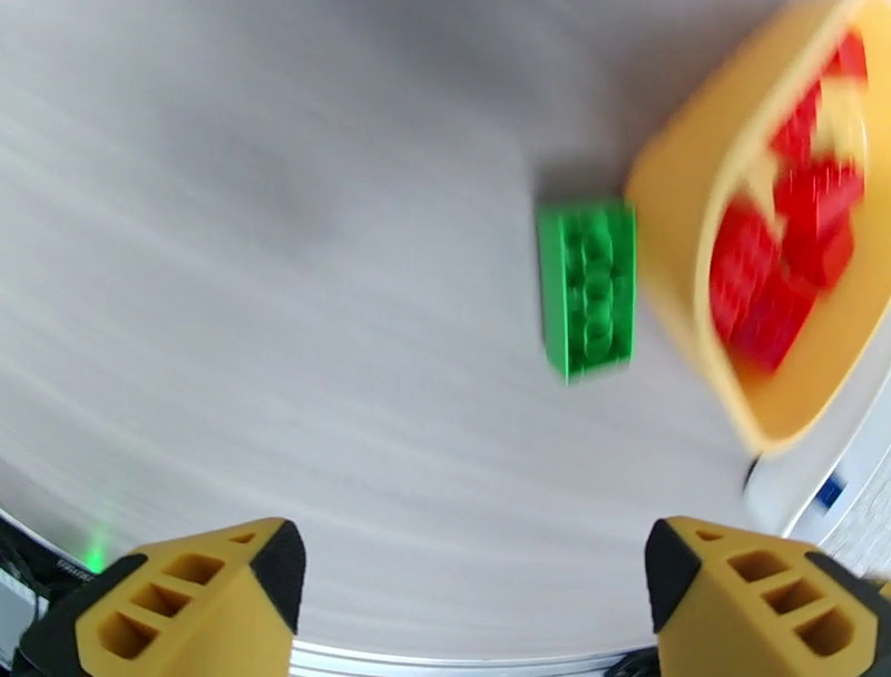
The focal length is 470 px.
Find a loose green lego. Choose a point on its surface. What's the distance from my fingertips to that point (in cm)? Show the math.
Where the fingertips would meet: at (471, 557), depth ≈ 9.0 cm
Loose green lego: at (586, 287), depth ≈ 16.6 cm
Ahead = object depth − fingertip depth = 16.6 − 9.0 = 7.6 cm
Right of the fingertips ≈ 4.3 cm
Down from the fingertips ≈ -6.3 cm
Distance = √(ahead² + right² + down²) = √(7.6² + 4.3² + (-6.3)²) = 10.8 cm
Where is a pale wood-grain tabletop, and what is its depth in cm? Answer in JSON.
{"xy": [278, 278], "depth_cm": 15.5}
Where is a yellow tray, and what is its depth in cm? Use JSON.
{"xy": [668, 255], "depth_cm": 14.0}
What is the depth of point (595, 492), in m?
0.242
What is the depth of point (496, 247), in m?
0.172
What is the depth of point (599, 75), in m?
0.156
